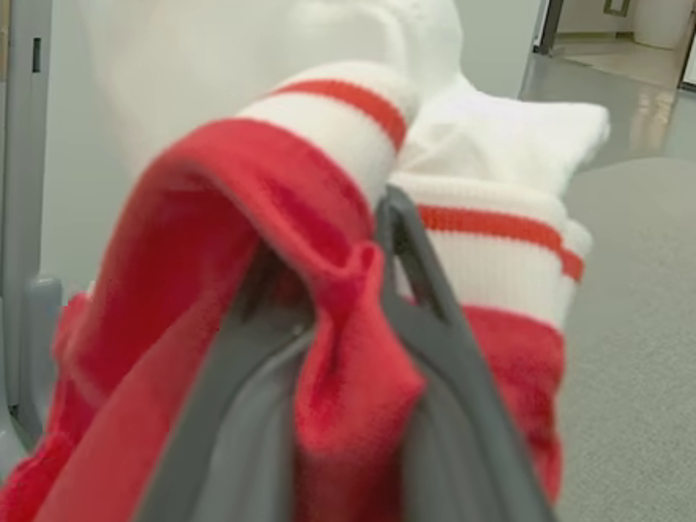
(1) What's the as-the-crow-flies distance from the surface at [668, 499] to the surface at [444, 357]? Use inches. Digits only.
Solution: 17.9
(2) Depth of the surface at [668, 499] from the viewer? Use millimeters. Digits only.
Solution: 473
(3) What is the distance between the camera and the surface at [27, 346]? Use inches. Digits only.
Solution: 33.5
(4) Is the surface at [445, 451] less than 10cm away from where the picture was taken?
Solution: yes
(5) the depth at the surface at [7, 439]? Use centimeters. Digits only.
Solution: 83.7
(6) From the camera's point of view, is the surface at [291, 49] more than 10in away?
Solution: no
